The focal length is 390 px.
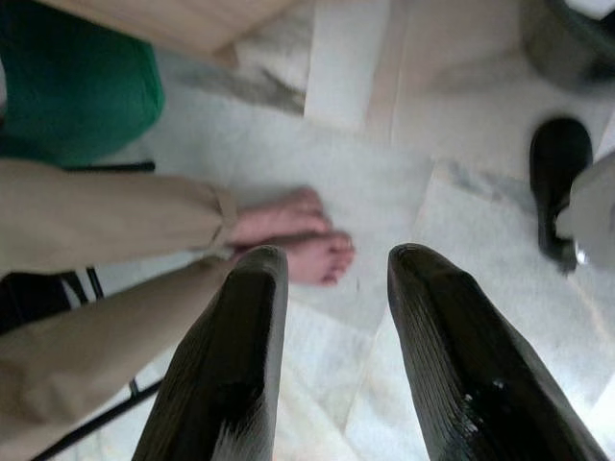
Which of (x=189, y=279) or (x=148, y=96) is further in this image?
(x=148, y=96)

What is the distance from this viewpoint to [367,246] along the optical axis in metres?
0.656

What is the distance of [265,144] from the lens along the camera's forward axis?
71.2 cm

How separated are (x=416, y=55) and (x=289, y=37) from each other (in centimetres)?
21.8

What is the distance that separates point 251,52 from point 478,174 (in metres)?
0.441

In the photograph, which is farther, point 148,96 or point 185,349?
point 148,96

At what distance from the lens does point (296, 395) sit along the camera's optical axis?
2.478 ft

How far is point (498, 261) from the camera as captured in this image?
0.579 metres

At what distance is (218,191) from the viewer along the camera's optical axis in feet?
1.977

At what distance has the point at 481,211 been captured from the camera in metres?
0.581

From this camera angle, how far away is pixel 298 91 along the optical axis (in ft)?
2.198

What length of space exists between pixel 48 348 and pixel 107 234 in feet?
0.445

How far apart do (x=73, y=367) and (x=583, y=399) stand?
66.7cm

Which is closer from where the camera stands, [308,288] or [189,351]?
[189,351]

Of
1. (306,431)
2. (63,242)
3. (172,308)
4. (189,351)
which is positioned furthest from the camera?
(306,431)

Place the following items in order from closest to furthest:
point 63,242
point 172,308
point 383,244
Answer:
point 63,242, point 172,308, point 383,244

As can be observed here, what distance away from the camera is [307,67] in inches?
25.88

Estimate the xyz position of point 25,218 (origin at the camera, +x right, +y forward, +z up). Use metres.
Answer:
(-0.243, 0.329, 0.008)

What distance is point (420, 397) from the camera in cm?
8.1

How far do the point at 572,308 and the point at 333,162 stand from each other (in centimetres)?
41.6

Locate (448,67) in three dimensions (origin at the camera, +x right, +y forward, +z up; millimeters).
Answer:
(204, 575, 238)

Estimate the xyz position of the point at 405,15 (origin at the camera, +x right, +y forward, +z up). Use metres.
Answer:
(0.143, 0.587, 0.322)

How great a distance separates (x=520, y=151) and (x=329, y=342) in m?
0.442
